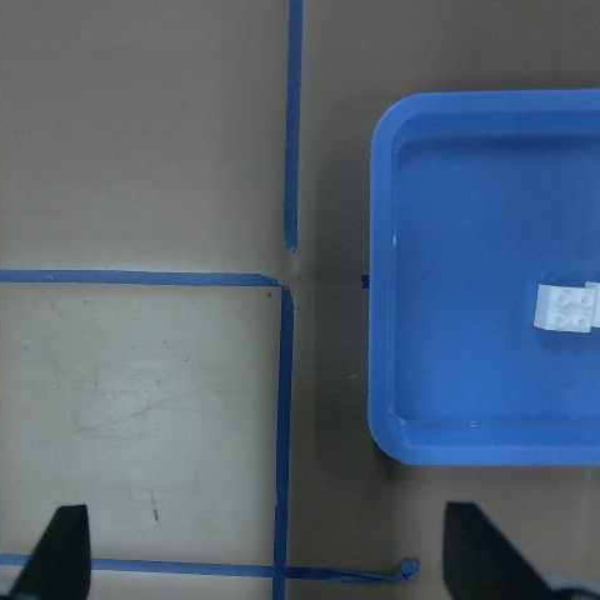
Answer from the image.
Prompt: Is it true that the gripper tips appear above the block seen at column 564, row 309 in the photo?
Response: No.

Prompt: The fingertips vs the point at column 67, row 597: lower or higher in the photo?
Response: The fingertips are higher in the photo.

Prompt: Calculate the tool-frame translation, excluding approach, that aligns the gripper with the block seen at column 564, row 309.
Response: Move the gripper 23.4 centimeters to the right and 2.5 centimeters up.

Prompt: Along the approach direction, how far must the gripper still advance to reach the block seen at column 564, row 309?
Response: Roughly 26.1 centimeters ahead of the tips.

